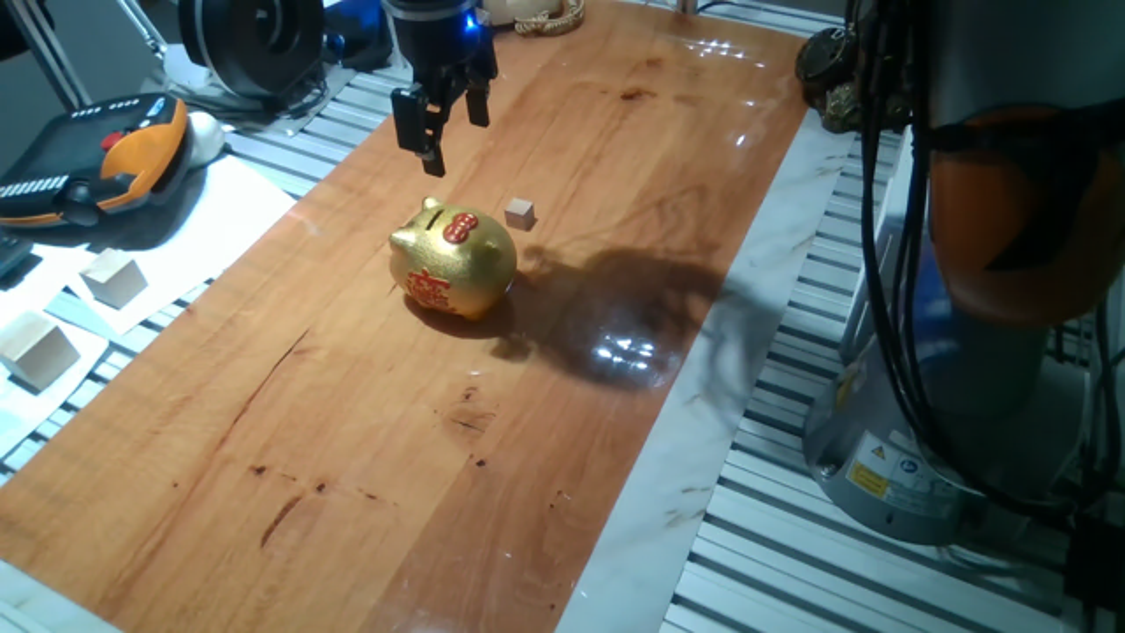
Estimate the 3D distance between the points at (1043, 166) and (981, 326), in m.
0.11
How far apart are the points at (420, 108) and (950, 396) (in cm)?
51.5
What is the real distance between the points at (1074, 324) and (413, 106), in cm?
53.7
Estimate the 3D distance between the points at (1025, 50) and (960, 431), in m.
0.33
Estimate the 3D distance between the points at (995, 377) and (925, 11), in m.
0.31
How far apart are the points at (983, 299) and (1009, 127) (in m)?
0.11
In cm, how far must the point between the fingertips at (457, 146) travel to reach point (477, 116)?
4.3
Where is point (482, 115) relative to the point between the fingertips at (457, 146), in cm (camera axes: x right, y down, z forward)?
2.4, -3.6, 1.2
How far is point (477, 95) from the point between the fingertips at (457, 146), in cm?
5.6
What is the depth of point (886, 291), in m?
0.71
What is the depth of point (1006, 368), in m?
0.65
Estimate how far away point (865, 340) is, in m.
0.72
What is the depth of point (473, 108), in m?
0.85
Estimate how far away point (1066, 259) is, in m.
0.47
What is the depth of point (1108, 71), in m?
0.44
